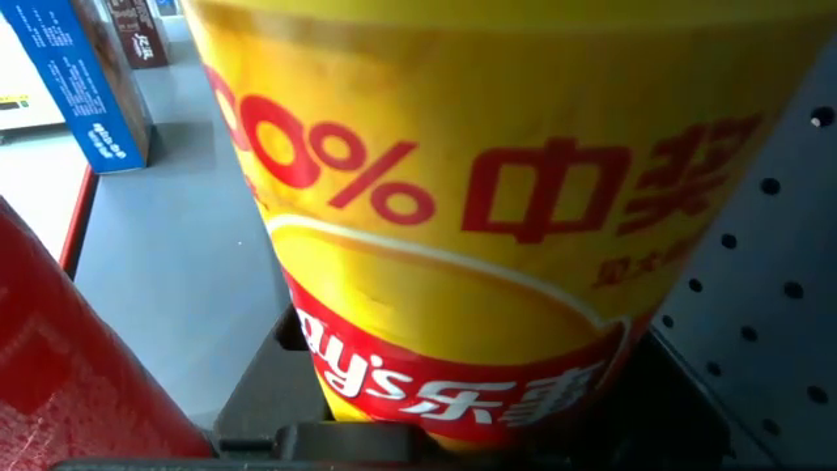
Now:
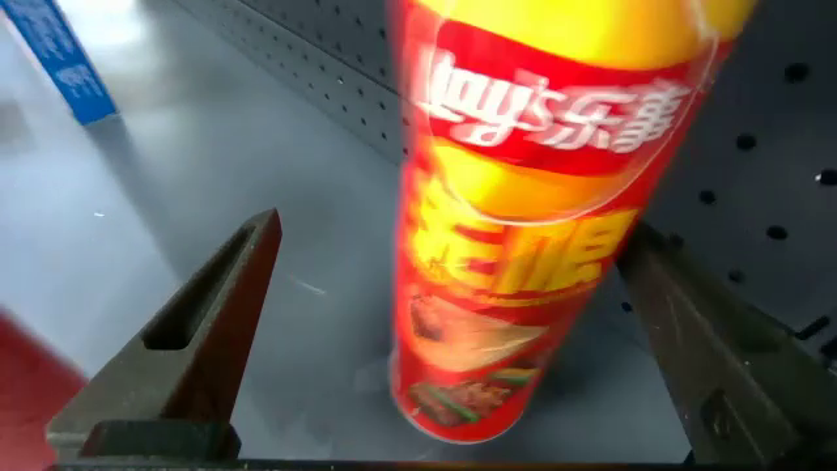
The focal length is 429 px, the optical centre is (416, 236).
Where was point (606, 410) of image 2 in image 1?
out of view
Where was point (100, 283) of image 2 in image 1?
[224, 307]
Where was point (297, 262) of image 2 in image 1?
hidden
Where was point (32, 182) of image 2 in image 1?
[204, 194]
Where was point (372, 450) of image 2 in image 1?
out of view
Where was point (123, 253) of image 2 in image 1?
[250, 282]
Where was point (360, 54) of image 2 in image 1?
hidden
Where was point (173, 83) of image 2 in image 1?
hidden
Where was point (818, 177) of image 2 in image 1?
out of view
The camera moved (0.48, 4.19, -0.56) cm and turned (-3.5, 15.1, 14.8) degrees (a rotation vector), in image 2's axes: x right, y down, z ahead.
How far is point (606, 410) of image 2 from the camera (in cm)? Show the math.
In image 1: out of view, so can't triangulate
Estimated depth ~ 20.6 cm
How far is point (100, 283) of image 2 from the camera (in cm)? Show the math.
In image 1: (224, 307)
Lens distortion: small
With the camera's turn undone = (224, 307) rotated by (3.5, -15.1, -14.8) degrees = (98, 360)
Parallax in y = 360 - 283 = 77 px
Pixels from centre = 360 - 236 = 124 px
Depth = (focal length * move down - pixels from centre * move ahead) / parallax = (429 * 4.19 - 124 * (-0.56)) / 77 = (1797.51 - (-69.44)) / 77 = 1866.95 / 77 = 24.2 cm
